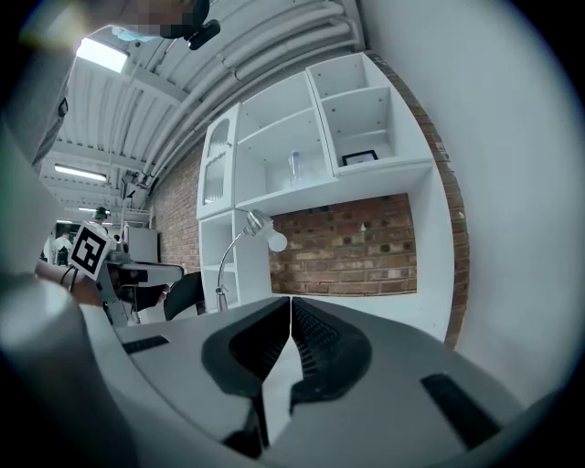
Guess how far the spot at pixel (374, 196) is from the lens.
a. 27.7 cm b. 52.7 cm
b.

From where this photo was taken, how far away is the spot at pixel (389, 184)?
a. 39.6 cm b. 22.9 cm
a.

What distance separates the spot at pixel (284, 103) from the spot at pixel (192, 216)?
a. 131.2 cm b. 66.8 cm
a.

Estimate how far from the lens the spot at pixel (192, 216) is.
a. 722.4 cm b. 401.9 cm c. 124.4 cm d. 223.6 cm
c.

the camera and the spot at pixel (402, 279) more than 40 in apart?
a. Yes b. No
b.

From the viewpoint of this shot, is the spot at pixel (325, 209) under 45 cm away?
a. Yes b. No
b.

